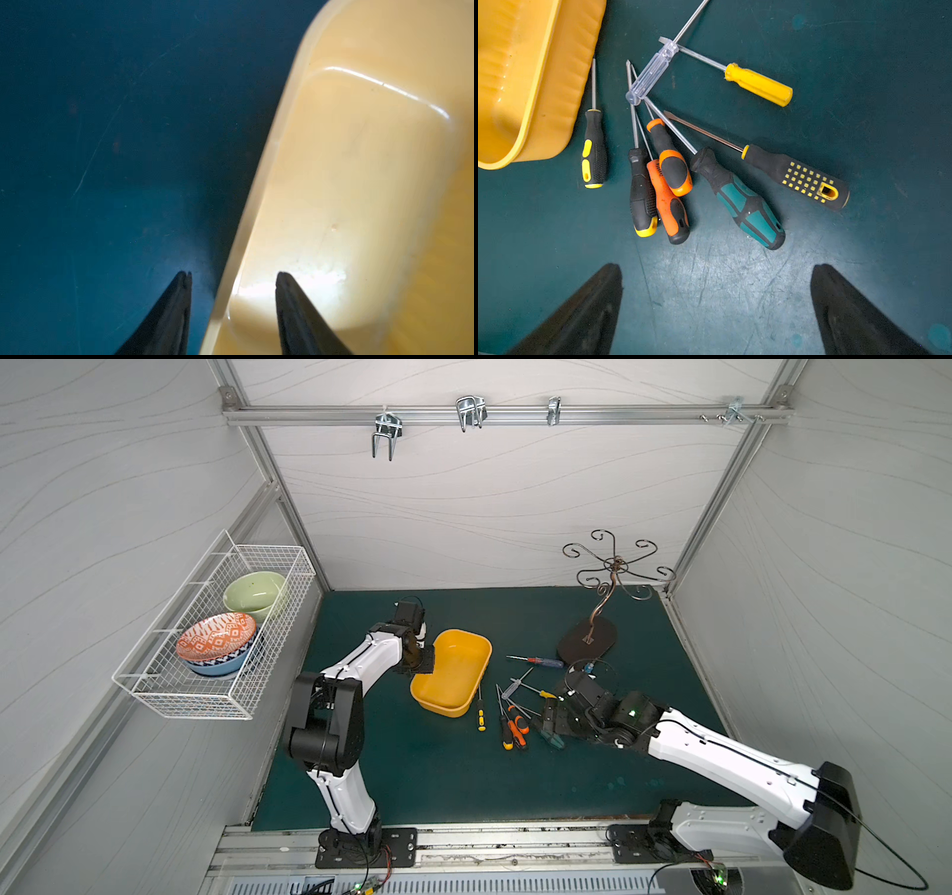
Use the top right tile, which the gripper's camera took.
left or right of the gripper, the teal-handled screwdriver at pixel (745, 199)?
right
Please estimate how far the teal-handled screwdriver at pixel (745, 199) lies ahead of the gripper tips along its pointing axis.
0.102 m
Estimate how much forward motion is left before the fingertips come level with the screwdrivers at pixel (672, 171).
0.134 m
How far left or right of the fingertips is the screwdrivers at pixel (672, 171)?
0.040 m to the left
